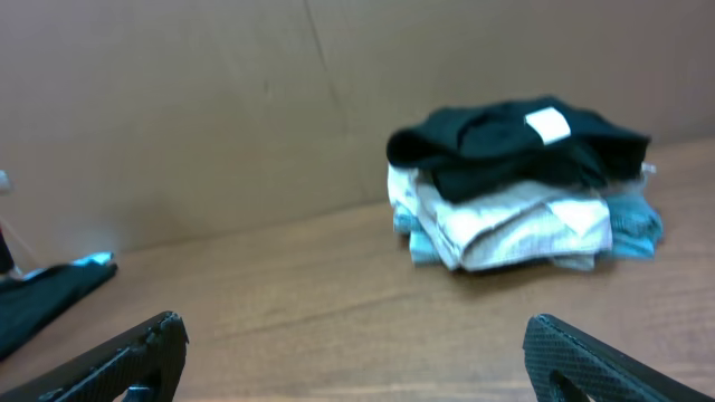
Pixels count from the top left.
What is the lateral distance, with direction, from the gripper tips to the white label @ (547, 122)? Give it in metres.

0.181 metres to the right.

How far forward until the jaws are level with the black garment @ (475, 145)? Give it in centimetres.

Approximately 27.3 centimetres.

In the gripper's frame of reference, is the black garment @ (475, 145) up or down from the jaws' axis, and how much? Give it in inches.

1.1 inches down.

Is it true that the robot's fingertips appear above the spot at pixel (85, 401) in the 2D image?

Yes.

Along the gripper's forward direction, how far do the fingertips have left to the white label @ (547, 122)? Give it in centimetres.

Approximately 27.0 centimetres.

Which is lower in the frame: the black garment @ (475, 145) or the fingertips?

The fingertips.

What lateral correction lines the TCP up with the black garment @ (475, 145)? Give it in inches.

4.6 inches to the right.

